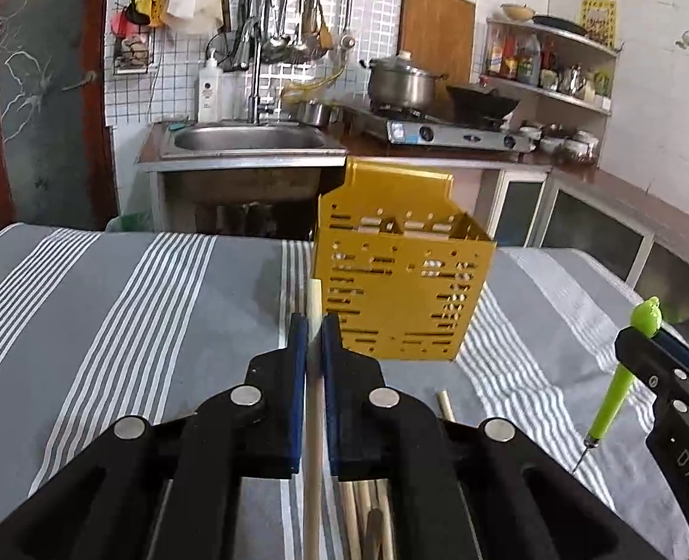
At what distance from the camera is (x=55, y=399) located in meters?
0.227

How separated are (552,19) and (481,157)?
99.2cm

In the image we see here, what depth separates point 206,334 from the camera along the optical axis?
13.18 inches

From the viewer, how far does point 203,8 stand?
36.21 inches

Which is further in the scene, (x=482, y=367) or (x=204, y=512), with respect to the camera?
(x=482, y=367)

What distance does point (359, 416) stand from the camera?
72 mm

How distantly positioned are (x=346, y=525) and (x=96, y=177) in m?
1.517

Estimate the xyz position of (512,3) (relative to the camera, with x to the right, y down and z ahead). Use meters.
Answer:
(0.965, -1.444, 1.454)

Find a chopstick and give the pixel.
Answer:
[312, 483]

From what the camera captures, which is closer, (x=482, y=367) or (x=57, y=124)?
(x=482, y=367)

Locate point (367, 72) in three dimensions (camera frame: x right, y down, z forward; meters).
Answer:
(0.110, -0.850, 1.367)

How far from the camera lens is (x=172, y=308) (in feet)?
1.163

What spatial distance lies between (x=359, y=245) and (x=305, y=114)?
3.930 feet

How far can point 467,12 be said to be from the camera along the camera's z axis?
138.6 centimetres

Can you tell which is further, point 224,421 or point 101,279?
point 101,279

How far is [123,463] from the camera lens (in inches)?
1.95

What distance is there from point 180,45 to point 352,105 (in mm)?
696

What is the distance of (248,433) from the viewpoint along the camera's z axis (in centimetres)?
6.7
